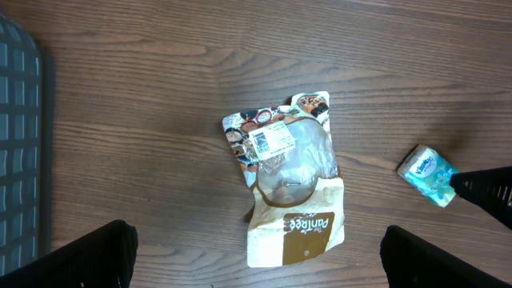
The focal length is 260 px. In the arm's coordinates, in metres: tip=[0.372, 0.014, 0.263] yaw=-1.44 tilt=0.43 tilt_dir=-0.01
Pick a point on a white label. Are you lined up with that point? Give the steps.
White label: at (273, 140)
Where the gripper would land: (244, 164)
Error right in the image: about 0.034 m
Error up in the image: about 0.032 m
Image right, in the arm's axes = (cos(yaw), sin(yaw)) = (cos(-1.44), sin(-1.44)) = (0.130, -0.991)
Image up, in the arm's axes = (-sin(yaw), cos(yaw)) = (0.991, 0.130)
Move = error right * image right + error up * image up = 0.034 * (0.130, -0.991) + 0.032 * (0.991, 0.130) = (0.036, -0.030) m
Goal = tip + move = (0.372, 0.014) + (0.036, -0.030) = (0.408, -0.016) m
Distance to move = sqrt(0.036^2 + (-0.030)^2) = 0.047 m
Lined up (within 0.02 m)? 0.047 >= 0.02, so no
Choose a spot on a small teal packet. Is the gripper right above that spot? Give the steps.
Small teal packet: at (426, 169)
Where the gripper would land: (244, 164)
Error right in the image: about 0.244 m
Error up in the image: about -0.004 m
Image right, in the arm's axes = (cos(yaw), sin(yaw)) = (cos(-1.44), sin(-1.44)) = (0.130, -0.991)
Image up, in the arm's axes = (-sin(yaw), cos(yaw)) = (0.991, 0.130)
Move = error right * image right + error up * image up = 0.244 * (0.130, -0.991) + (-0.004) * (0.991, 0.130) = (0.028, -0.242) m
Goal = tip + move = (0.372, 0.014) + (0.028, -0.242) = (0.400, -0.228) m
Distance to move = sqrt(0.028^2 + (-0.242)^2) = 0.244 m
Lined up (within 0.02 m)? 0.244 >= 0.02, so no
